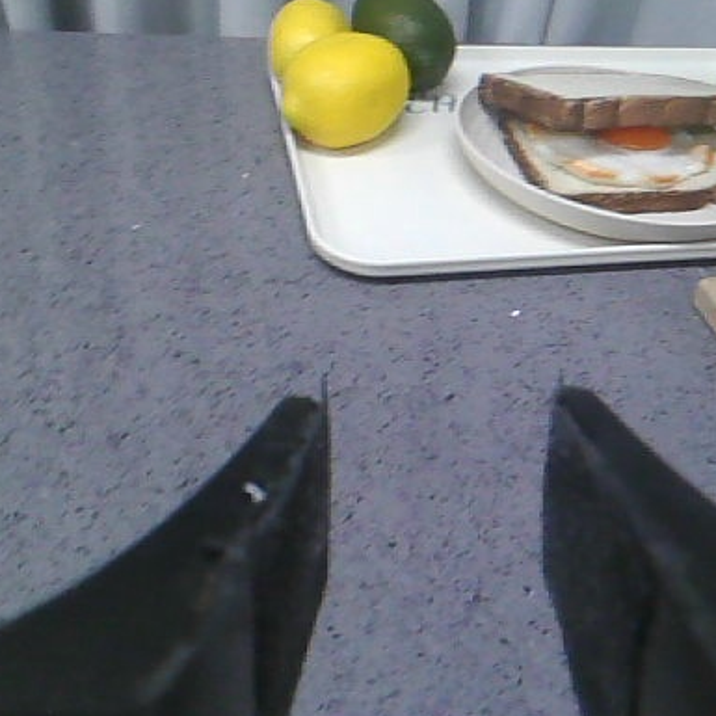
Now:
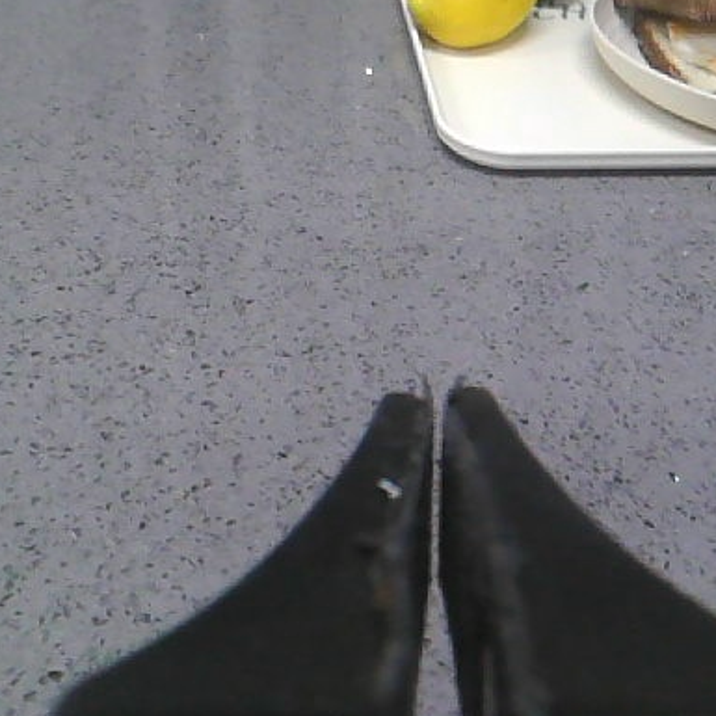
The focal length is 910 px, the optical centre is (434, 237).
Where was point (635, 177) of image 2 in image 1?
[500, 279]
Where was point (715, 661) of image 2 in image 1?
on the gripper
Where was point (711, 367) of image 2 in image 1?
hidden
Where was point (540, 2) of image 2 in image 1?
[412, 96]
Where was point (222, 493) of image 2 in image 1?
hidden
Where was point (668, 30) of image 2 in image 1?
[528, 131]
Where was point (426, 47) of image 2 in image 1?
[301, 149]
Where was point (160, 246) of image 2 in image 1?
[34, 381]
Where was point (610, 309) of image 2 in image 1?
[475, 421]
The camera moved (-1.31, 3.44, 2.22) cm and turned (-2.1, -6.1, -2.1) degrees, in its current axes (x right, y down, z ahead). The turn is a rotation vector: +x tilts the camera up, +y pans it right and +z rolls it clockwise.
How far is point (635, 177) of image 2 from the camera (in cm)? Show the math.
Same point in image 1: (500, 279)
Lens distortion: small
Without the rotation = (500, 279) rotated by (2.1, 6.1, 2.1) degrees = (597, 250)
Parallax in y = 250 - 177 = 73 px
Pixels from centre = 250 - 237 = 13 px
Depth = (focal length * move down - pixels from centre * move ahead) / parallax = (910 * 3.44 - 13 * 2.22) / 73 = (3130.4 - 28.86) / 73 = 3101.54 / 73 = 42.5 cm
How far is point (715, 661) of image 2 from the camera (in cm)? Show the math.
Same point in image 1: it moves with the camera, so can't triangulate
Depth by eye ~ 6.4 cm
